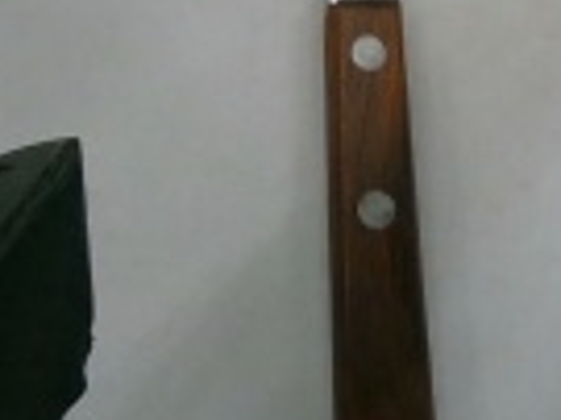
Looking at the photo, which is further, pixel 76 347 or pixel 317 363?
pixel 317 363

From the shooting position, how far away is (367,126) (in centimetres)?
14.9

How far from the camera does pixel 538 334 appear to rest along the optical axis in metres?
0.152

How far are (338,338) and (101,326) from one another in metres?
0.039

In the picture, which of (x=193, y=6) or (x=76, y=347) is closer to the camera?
(x=76, y=347)

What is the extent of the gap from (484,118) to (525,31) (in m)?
0.019

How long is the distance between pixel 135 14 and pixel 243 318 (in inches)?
2.26

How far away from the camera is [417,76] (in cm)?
15.9

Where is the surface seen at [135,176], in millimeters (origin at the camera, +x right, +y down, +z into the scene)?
(-25, -6, 157)

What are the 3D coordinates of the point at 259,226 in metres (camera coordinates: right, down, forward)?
(-0.003, 0.003, 0.155)

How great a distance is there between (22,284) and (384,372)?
0.248 ft

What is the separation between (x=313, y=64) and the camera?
16.0cm

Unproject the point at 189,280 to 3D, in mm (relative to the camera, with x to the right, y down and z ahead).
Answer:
(-15, 12, 153)

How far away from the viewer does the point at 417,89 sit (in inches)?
6.26

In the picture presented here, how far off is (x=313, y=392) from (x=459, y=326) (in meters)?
0.027

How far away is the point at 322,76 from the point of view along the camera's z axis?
6.28 inches

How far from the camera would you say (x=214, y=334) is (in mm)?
152

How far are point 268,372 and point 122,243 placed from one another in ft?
0.107

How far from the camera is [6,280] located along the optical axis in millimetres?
78

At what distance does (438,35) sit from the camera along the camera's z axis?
0.527 ft
